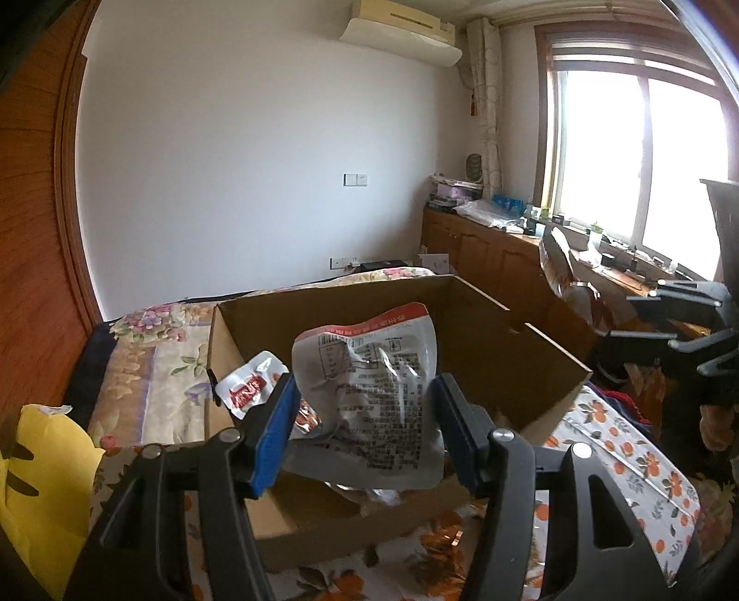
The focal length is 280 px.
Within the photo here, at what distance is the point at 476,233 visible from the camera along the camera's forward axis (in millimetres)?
1686

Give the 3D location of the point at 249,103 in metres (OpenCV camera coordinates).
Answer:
(-0.706, -1.214, 1.271)

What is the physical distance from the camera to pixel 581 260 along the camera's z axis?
3.494 feet

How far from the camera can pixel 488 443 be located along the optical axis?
7.1 cm

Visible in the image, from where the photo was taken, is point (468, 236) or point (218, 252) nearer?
point (218, 252)

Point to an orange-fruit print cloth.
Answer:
(624, 463)

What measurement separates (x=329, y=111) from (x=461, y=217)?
1.133m

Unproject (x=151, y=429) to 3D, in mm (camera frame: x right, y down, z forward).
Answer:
(-477, 271, 449)

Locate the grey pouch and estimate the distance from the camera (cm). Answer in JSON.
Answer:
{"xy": [374, 393], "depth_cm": 10.1}

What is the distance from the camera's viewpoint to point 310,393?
0.108m

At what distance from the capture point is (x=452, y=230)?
1886 mm

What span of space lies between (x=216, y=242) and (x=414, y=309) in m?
1.798

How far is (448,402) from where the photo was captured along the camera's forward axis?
0.094 m

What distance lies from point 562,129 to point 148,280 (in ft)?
9.785

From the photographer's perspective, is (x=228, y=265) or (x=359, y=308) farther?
(x=228, y=265)

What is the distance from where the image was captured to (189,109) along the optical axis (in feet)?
3.656

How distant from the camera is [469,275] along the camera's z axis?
1.826 meters

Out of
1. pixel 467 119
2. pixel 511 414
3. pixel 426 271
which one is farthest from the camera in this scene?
pixel 467 119

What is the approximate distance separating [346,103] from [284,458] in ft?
6.533
